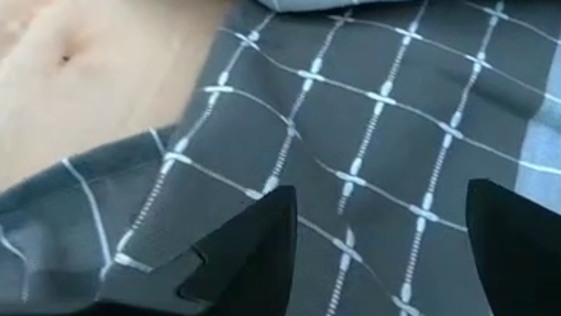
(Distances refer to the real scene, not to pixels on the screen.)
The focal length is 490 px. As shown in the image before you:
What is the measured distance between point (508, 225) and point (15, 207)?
0.170 m

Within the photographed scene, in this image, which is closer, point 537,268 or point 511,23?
point 537,268

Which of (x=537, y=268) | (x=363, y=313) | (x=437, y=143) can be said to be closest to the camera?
(x=537, y=268)

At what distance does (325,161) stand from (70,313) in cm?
17.3

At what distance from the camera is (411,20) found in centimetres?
23.9

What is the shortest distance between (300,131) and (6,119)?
0.115 meters

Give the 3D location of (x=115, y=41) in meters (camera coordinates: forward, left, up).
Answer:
(0.224, 0.072, 0.052)

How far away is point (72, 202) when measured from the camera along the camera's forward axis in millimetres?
194

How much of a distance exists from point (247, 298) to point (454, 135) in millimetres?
172

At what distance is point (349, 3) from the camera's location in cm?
23.3

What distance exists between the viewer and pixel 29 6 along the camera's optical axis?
22.7 centimetres

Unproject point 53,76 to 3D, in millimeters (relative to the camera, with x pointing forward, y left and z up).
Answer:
(214, 93, 34)

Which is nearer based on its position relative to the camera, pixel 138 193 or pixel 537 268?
pixel 537 268

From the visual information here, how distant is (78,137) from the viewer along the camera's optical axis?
205mm

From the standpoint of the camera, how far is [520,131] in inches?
8.70

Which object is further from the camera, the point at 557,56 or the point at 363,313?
the point at 557,56

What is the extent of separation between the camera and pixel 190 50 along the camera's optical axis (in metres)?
0.226

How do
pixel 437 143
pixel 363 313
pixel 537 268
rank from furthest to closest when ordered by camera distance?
pixel 437 143
pixel 363 313
pixel 537 268

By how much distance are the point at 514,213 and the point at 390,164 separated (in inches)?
4.91

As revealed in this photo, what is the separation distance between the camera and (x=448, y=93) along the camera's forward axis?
223mm

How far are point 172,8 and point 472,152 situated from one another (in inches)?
6.09

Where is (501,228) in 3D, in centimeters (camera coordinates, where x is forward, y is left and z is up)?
(8.5, -4.0, -1.3)

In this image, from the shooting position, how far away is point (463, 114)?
0.726 feet
